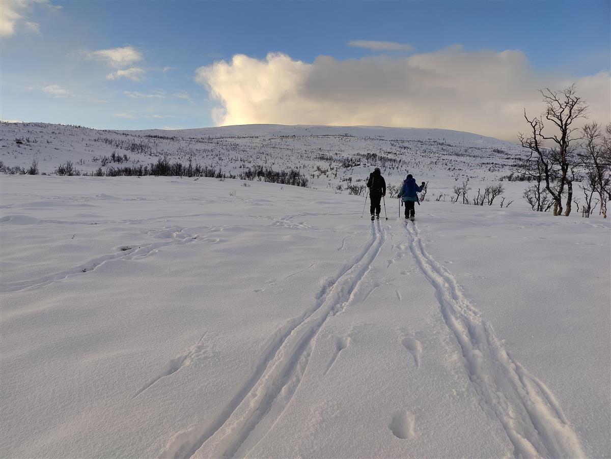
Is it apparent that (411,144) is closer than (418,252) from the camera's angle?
No

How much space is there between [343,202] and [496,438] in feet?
37.6

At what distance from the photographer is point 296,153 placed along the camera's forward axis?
44.5 m

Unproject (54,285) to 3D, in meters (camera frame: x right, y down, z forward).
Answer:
(-2.90, 0.65, 3.70)

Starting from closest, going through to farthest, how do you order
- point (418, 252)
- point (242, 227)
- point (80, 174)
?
point (418, 252) < point (242, 227) < point (80, 174)

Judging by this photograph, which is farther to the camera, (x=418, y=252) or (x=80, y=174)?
(x=80, y=174)

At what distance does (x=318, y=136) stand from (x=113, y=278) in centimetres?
6961

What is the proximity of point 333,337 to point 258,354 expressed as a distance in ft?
2.23

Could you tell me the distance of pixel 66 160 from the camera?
74.3 ft

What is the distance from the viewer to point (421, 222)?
906 cm

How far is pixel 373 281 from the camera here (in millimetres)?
4340

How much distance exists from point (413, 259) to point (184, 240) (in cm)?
410

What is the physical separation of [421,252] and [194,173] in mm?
17321

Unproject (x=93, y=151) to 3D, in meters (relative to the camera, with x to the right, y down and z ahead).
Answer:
(-17.77, -6.57, 26.92)

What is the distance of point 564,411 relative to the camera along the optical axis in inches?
82.4

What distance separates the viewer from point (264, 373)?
94.0 inches

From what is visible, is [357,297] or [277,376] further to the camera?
[357,297]

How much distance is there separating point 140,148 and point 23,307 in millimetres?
32819

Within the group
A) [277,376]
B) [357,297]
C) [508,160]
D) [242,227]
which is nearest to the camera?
[277,376]

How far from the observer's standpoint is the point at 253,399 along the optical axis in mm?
2137

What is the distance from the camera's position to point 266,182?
1930cm

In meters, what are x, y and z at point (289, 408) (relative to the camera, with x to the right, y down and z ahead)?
(-0.10, 1.15, 2.05)

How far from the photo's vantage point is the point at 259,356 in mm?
2559
